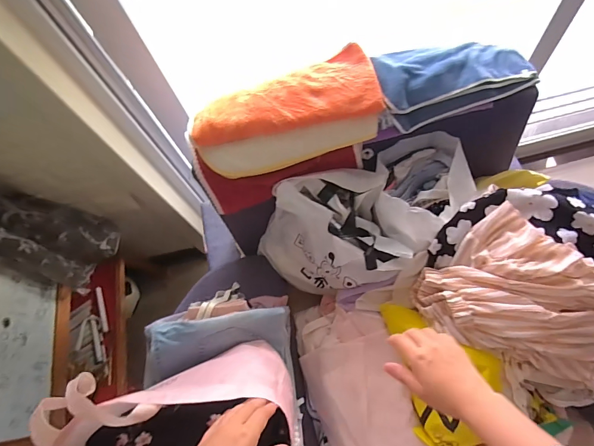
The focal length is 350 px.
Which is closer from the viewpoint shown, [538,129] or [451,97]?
[451,97]

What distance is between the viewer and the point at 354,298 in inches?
30.15

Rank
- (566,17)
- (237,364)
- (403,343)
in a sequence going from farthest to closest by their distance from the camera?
(566,17)
(237,364)
(403,343)

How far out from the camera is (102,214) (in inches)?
40.56

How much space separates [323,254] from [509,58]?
0.564 meters

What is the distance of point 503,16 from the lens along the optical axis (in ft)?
2.773

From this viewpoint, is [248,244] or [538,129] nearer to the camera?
[248,244]

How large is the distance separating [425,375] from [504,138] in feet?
1.983

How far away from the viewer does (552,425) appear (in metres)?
0.627

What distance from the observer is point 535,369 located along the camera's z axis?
580 millimetres

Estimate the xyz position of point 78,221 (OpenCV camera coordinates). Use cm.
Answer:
(-56.3, -0.4, 98.7)

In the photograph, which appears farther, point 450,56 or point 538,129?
point 538,129

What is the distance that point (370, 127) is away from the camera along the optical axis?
707mm

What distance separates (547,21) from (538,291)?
0.691 metres

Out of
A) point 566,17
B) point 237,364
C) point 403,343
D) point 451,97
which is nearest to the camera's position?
point 403,343

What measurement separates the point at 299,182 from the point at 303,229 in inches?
3.99

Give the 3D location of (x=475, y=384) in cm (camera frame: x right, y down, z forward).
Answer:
(20.5, 18.5, 38.4)

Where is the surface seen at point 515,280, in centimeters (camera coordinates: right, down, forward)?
(37.9, 10.0, 57.6)

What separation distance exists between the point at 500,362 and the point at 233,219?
0.622 m

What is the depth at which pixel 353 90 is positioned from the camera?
682mm

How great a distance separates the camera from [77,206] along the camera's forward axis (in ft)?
3.208

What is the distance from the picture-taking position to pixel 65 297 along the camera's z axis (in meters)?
1.004

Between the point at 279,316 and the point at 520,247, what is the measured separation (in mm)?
452
